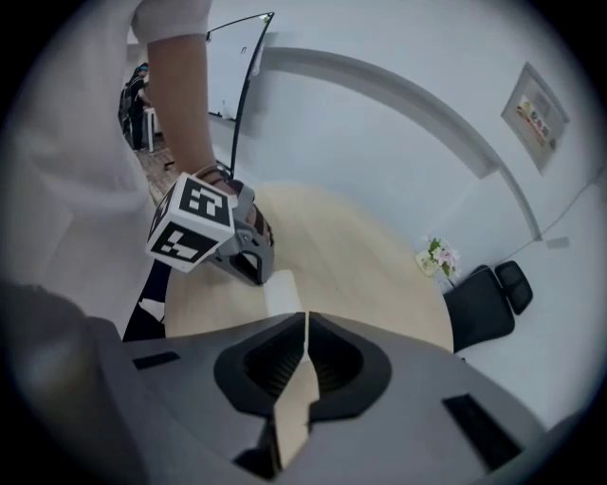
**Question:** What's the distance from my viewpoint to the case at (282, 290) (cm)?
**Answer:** 25.8 centimeters

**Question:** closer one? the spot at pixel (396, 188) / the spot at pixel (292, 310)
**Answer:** the spot at pixel (292, 310)

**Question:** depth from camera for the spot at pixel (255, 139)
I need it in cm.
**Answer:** 113.4 centimeters

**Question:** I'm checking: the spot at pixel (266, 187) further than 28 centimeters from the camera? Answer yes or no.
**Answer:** yes

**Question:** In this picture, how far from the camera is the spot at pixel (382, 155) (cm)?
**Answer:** 78.1 centimeters

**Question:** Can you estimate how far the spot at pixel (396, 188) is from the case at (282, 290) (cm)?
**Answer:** 99.2 centimeters

